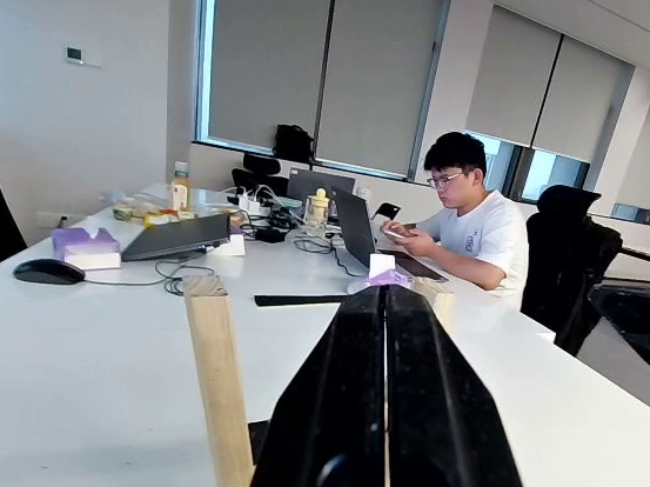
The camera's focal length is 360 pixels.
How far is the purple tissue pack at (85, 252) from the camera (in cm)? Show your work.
Physical size: about 7.8 cm
Edge pixels: (85, 231), (85, 269)
Size in pixels = 269 - 231 = 38 px
Depth = focal length * physical size / size in pixels = 360 * 7.8 / 38 = 73.9 cm
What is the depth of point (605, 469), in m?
0.444
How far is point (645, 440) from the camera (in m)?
0.516
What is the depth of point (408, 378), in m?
0.061
